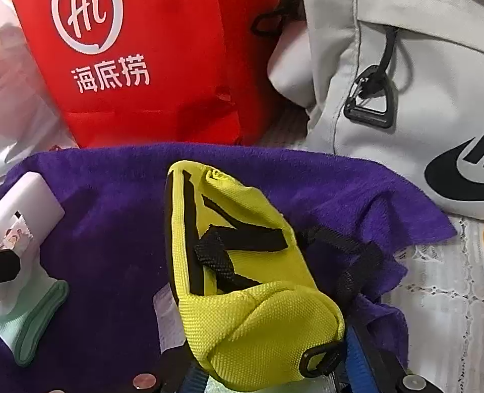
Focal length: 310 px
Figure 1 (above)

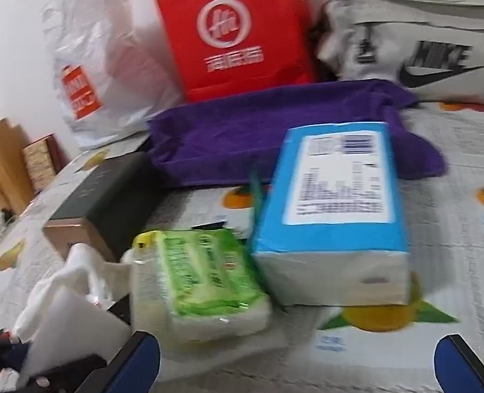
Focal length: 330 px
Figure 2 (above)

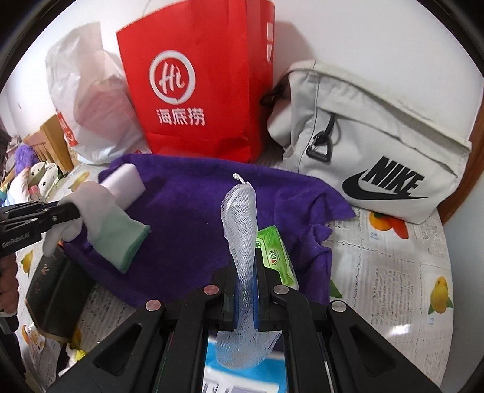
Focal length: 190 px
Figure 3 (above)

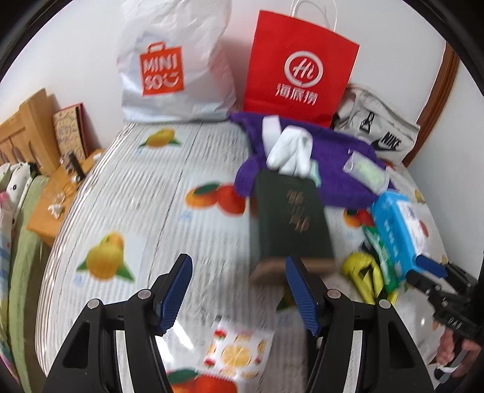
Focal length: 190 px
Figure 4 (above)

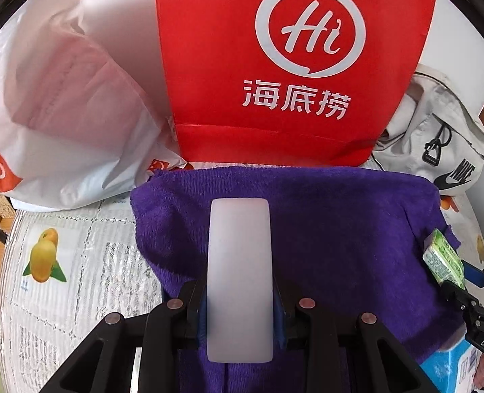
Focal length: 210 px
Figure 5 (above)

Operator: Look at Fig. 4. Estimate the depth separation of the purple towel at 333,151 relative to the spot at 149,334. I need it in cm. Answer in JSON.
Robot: {"result_cm": 32.8}
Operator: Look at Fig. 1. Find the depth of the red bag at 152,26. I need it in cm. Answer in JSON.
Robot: {"result_cm": 19.2}
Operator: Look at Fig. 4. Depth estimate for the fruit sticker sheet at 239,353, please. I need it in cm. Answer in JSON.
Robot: {"result_cm": 14.5}
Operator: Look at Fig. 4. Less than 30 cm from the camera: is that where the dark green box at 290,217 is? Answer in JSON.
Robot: {"result": true}
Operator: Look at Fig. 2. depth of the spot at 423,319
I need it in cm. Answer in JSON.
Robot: {"result_cm": 17.1}
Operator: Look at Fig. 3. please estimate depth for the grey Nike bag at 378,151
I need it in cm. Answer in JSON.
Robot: {"result_cm": 17.5}
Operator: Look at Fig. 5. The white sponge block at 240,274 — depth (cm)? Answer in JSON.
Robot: {"result_cm": 8.5}
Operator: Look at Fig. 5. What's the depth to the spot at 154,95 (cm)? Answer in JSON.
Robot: {"result_cm": 17.8}
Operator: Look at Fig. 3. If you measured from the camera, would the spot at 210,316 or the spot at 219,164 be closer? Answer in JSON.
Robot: {"result": "spot at 210,316"}
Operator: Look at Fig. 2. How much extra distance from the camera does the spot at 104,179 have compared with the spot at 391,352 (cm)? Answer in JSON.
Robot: {"result_cm": 16.3}
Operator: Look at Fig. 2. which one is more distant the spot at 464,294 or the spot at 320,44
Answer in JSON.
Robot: {"result": "spot at 320,44"}
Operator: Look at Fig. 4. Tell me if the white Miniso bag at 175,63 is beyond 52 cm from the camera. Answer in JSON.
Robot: {"result": false}
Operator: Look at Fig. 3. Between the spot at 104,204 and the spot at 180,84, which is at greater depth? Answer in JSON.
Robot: {"result": "spot at 180,84"}
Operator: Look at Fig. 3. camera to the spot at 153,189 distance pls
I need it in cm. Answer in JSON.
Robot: {"result_cm": 27.2}
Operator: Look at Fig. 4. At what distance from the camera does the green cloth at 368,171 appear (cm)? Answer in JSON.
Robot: {"result_cm": 32.0}
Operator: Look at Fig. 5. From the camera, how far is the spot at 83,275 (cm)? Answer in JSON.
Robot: {"result_cm": 14.3}
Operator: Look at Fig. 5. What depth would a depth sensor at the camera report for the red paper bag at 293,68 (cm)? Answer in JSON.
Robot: {"result_cm": 13.7}
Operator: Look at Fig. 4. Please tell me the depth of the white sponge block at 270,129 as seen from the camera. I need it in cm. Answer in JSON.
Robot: {"result_cm": 28.1}
